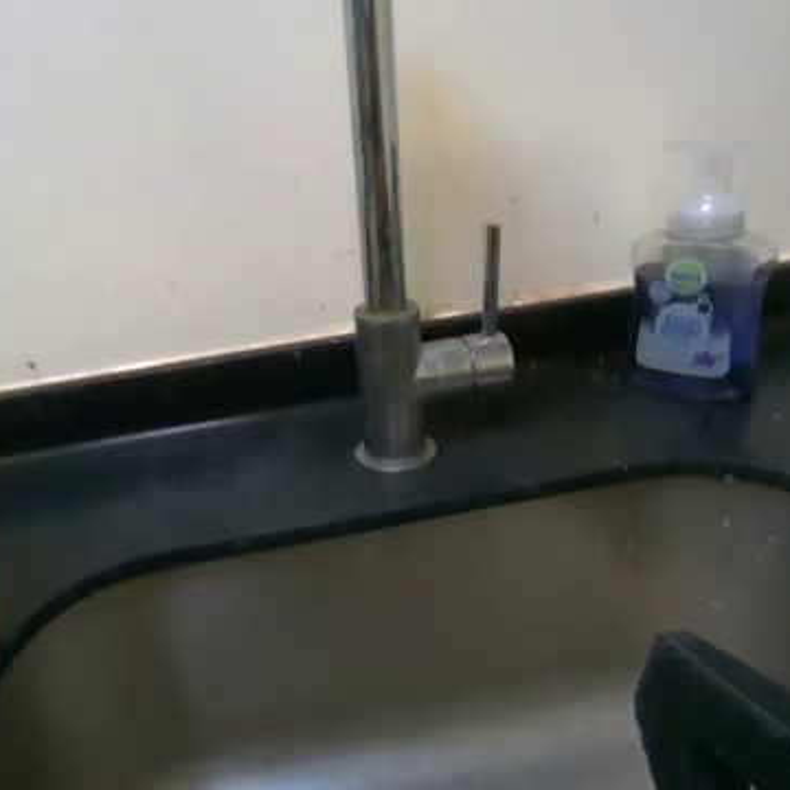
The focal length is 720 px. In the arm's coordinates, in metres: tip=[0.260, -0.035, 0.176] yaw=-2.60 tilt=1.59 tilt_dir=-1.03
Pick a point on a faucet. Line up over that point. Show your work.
Faucet: pixel (409, 371)
Where the gripper would land: below the picture
Error right in the picture ≈ 0.044 m
Error up in the picture ≈ 0.310 m
Picture right, in the arm's axes = (cos(yaw), sin(yaw)) = (cos(-2.60), sin(-2.60)) = (-0.857, -0.516)
Picture up, in the arm's axes = (-sin(yaw), cos(yaw)) = (0.516, -0.857)
Move = error right × picture right + error up × picture up = 0.044 × (-0.857, -0.516) + 0.310 × (0.516, -0.857) = (0.122, -0.288) m
Target = tip + move = (0.260, -0.035) + (0.122, -0.288) = (0.382, -0.323) m
Distance to move = √(0.122² + (-0.288)²) = 0.313 m
Lined up before moving (within 0.02 m)? 0.313 ≥ 0.02, so no
